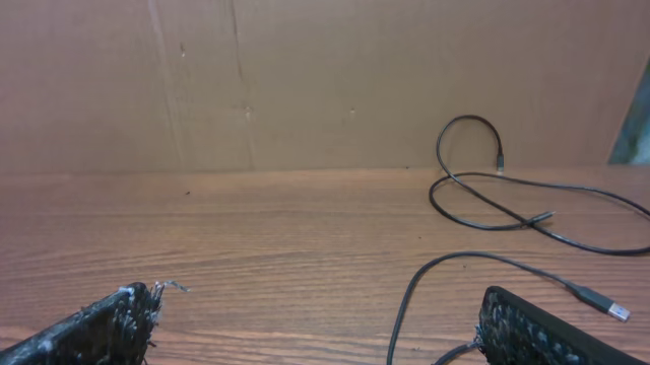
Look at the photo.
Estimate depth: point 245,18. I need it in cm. The depth is 54.0 cm.
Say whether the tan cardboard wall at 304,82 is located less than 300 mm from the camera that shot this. No
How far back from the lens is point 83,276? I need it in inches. I'd say 15.3 in.
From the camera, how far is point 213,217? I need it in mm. 495 mm from the camera.
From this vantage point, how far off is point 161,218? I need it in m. About 0.503 m.
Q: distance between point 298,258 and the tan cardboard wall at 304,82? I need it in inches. About 12.6 in apart.
